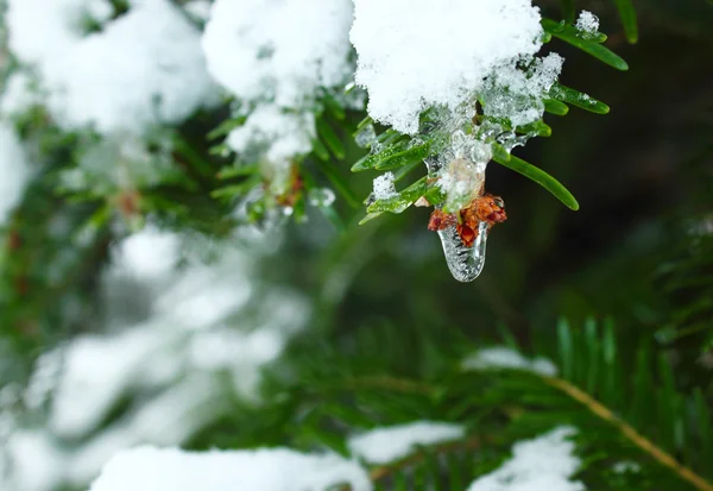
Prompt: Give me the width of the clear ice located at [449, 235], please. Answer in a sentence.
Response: Measured across, the clear ice located at [449, 235] comes to 0.010 m.

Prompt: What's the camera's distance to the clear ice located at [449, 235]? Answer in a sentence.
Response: The camera is separated from the clear ice located at [449, 235] by 0.198 m.

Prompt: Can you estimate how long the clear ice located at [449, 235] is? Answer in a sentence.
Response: A ruler laid along the clear ice located at [449, 235] would read about 0.030 m.

